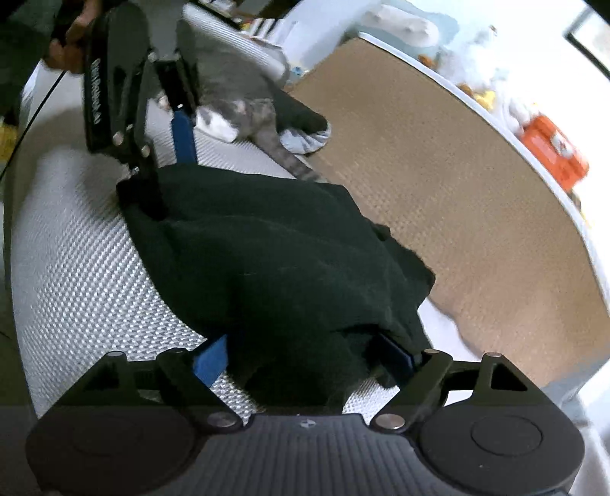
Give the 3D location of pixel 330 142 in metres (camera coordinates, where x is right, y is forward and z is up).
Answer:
(0.057, 0.680, 0.327)

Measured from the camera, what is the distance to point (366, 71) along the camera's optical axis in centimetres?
65.6

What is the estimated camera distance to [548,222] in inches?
18.18

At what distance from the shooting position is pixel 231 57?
1.213ft

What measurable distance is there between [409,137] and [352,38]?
17.95 inches

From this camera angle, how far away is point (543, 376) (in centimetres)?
45.7

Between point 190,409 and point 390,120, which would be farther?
point 390,120

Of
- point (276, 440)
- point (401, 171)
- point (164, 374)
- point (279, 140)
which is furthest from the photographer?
point (401, 171)

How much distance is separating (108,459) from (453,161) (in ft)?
2.309

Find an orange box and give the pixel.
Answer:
(553,152)

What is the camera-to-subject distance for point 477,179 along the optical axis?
0.536m

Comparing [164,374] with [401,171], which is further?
[401,171]

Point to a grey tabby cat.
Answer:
(236,99)

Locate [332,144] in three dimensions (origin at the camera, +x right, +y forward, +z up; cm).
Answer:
(6.1, 67.7, 32.0)

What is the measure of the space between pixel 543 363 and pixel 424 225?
17.22 inches

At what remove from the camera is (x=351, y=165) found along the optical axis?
653mm

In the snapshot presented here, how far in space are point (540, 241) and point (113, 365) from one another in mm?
707

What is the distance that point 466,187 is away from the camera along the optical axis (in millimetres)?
545

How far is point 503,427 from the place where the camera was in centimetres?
4.6
